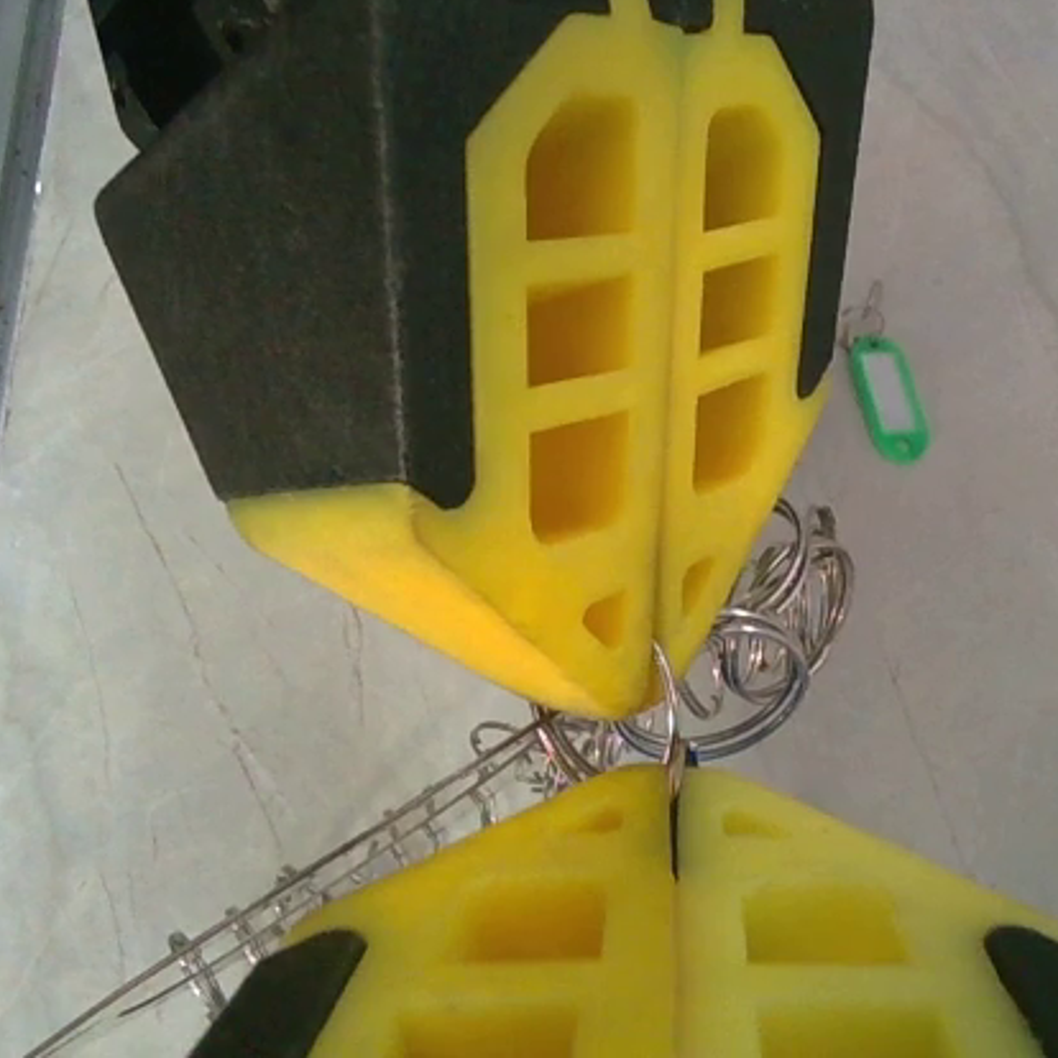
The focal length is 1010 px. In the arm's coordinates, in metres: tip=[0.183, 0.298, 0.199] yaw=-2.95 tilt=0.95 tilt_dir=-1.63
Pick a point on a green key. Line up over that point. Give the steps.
Green key: at (888, 394)
Spot straight below the gripper: (431, 895)
Offset right in the image: about 0.143 m
Offset up in the image: about 0.162 m
Image right, in the arm's axes = (cos(yaw), sin(yaw)) = (cos(-2.95), sin(-2.95)) = (-0.982, -0.190)
Image up, in the arm's axes = (-sin(yaw), cos(yaw)) = (0.190, -0.982)
Move = offset right * image right + offset up * image up = 0.143 * (-0.982, -0.190) + 0.162 * (0.190, -0.982) = (-0.110, -0.186) m
Target = tip + move = (0.183, 0.298) + (-0.110, -0.186) = (0.073, 0.112) m
Length of the move = sqrt((-0.110)^2 + (-0.186)^2) = 0.216 m
Already lined up (within 0.02 m)? 0.216 >= 0.02, so no
